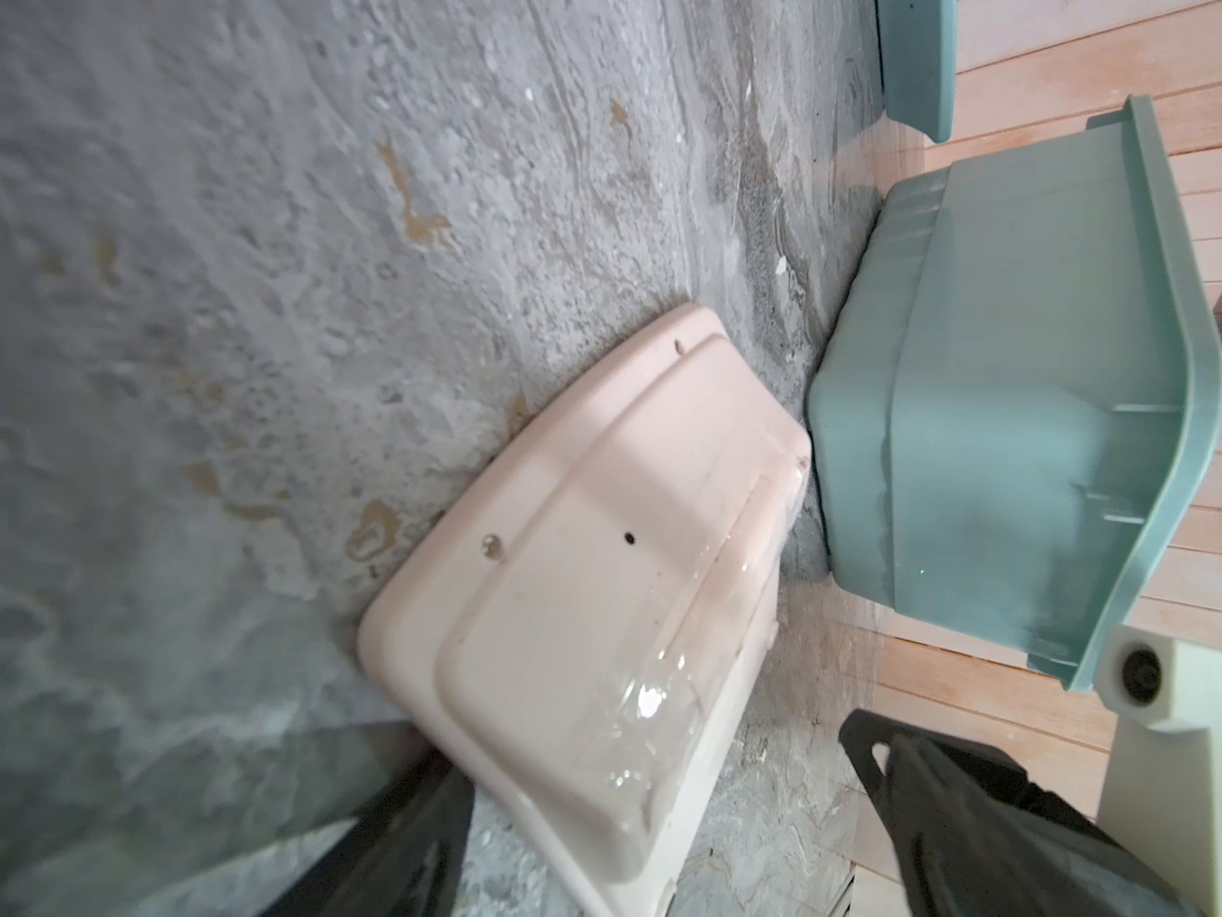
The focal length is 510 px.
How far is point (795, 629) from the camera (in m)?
0.288
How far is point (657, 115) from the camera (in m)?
0.130
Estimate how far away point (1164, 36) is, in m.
0.444
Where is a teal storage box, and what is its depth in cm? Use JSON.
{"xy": [1015, 393], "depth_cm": 19.5}
